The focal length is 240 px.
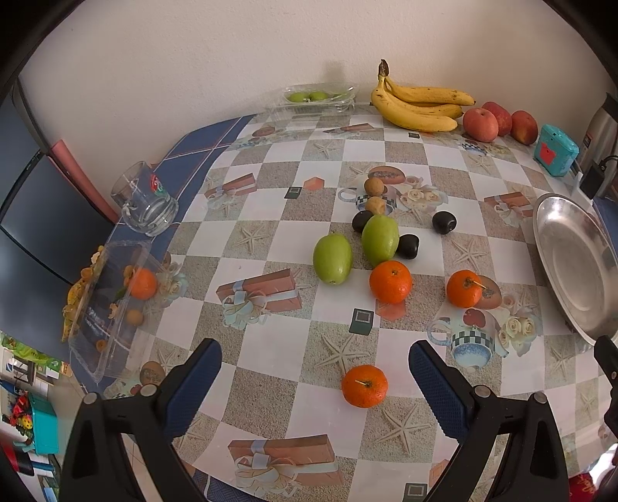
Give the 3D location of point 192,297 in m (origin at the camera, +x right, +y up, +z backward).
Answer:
(-0.150, -0.032, -0.268)

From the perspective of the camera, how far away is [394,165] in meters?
0.310

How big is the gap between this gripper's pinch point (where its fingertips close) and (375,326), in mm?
101

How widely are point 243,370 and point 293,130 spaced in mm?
430

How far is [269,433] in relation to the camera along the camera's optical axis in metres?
0.179

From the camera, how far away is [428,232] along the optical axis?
250mm

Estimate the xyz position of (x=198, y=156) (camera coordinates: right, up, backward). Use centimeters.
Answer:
(-26.3, 26.4, -45.3)

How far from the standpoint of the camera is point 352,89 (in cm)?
38.2

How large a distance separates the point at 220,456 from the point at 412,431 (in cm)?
18.2

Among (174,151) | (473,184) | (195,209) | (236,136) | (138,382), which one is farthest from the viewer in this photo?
(174,151)

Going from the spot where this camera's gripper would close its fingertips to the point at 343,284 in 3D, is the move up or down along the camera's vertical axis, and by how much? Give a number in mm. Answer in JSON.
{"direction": "up", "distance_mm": 22}

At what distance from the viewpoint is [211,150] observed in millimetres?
451

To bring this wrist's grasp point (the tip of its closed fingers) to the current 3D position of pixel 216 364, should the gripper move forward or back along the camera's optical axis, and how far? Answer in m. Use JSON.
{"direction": "back", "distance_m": 0.030}

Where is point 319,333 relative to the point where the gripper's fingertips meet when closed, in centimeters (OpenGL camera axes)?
(0.6, -2.4, -8.9)

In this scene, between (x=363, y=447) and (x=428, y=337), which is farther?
(x=428, y=337)

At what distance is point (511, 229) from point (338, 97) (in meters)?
0.382

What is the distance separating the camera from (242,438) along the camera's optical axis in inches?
6.96

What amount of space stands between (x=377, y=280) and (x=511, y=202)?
25.9 cm

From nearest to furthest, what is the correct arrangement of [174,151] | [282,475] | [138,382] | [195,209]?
[282,475] → [138,382] → [195,209] → [174,151]

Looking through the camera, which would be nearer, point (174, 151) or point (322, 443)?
point (322, 443)

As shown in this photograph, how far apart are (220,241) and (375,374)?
250 mm

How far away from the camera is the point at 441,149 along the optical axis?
0.312m

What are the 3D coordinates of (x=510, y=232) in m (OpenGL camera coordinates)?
(0.255, 0.051, -0.226)

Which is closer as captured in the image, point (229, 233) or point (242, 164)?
point (229, 233)

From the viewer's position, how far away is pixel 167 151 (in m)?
0.644

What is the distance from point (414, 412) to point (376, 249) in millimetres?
156

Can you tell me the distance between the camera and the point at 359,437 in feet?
0.542
